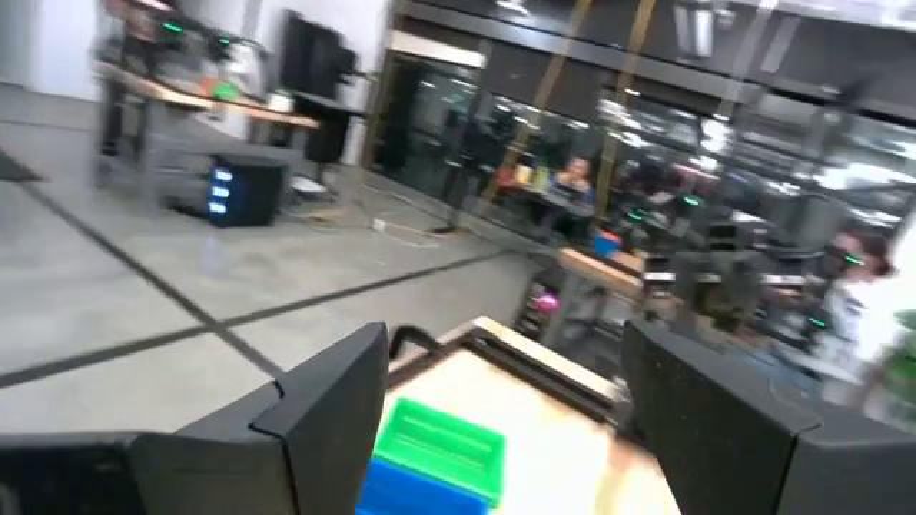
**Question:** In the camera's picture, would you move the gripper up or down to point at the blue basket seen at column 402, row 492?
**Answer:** down

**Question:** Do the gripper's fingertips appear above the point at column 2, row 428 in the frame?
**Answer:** yes

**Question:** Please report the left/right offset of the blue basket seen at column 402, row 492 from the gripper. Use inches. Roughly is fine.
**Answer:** 3 left

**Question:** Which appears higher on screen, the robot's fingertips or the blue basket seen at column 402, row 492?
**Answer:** the robot's fingertips

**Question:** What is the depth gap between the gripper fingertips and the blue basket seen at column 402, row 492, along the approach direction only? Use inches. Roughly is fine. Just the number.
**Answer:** 10

